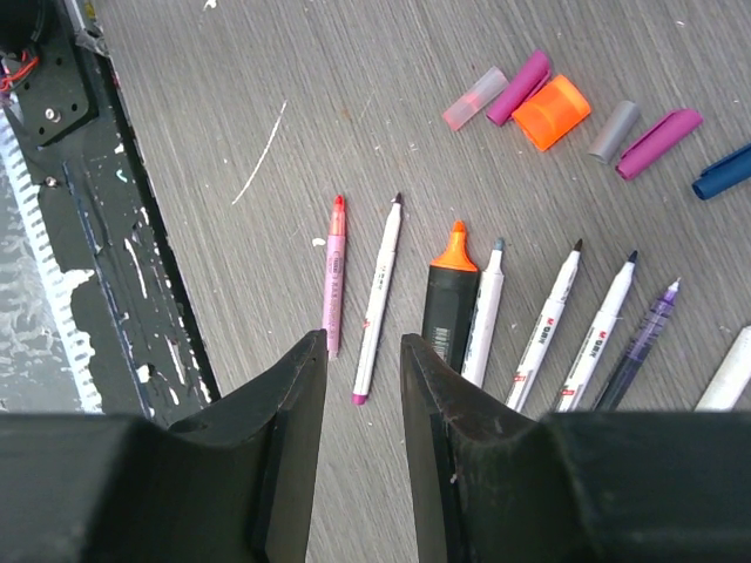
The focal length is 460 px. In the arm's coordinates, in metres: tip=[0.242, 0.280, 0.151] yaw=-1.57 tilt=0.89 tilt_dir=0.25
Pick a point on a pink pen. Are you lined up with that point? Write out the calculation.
Pink pen: at (335, 246)
Where the gripper would land if it went straight down: (429, 313)
Error right in the image ≈ -0.061 m
Error up in the image ≈ 0.041 m
Image right, in the arm's axes = (cos(yaw), sin(yaw)) = (cos(-1.57), sin(-1.57)) = (0.001, -1.000)
Image up, in the arm's axes = (-sin(yaw), cos(yaw)) = (1.000, 0.001)
Move = error right × image right + error up × image up = -0.061 × (0.001, -1.000) + 0.041 × (1.000, 0.001) = (0.041, 0.061) m
New position = tip + move = (0.242, 0.280) + (0.041, 0.061) = (0.283, 0.341) m
Distance to move = √(0.041² + 0.061²) = 0.073 m
Lined up (within 0.02 m)? 0.073 ≥ 0.02, so no
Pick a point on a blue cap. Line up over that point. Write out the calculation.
Blue cap: at (729, 170)
Where the gripper would land if it went straight down: (429, 313)
Error right in the image ≈ 0.146 m
Error up in the image ≈ 0.073 m
Image right, in the arm's axes = (cos(yaw), sin(yaw)) = (cos(-1.57), sin(-1.57)) = (0.001, -1.000)
Image up, in the arm's axes = (-sin(yaw), cos(yaw)) = (1.000, 0.001)
Move = error right × image right + error up × image up = 0.146 × (0.001, -1.000) + 0.073 × (1.000, 0.001) = (0.073, -0.146) m
New position = tip + move = (0.242, 0.280) + (0.073, -0.146) = (0.315, 0.134) m
Distance to move = √(0.073² + (-0.146)²) = 0.163 m
Lined up before moving (within 0.02 m)? 0.163 ≥ 0.02, so no
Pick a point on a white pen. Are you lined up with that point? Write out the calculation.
White pen: at (580, 374)
Where the gripper would land if it went straight down: (429, 313)
Error right in the image ≈ 0.081 m
Error up in the image ≈ -0.031 m
Image right, in the arm's axes = (cos(yaw), sin(yaw)) = (cos(-1.57), sin(-1.57)) = (0.001, -1.000)
Image up, in the arm's axes = (-sin(yaw), cos(yaw)) = (1.000, 0.001)
Move = error right × image right + error up × image up = 0.081 × (0.001, -1.000) + (-0.031) × (1.000, 0.001) = (-0.031, -0.081) m
New position = tip + move = (0.242, 0.280) + (-0.031, -0.081) = (0.211, 0.199) m
Distance to move = √((-0.031)² + (-0.081)²) = 0.087 m
Lined up (within 0.02 m)? 0.087 ≥ 0.02, so no
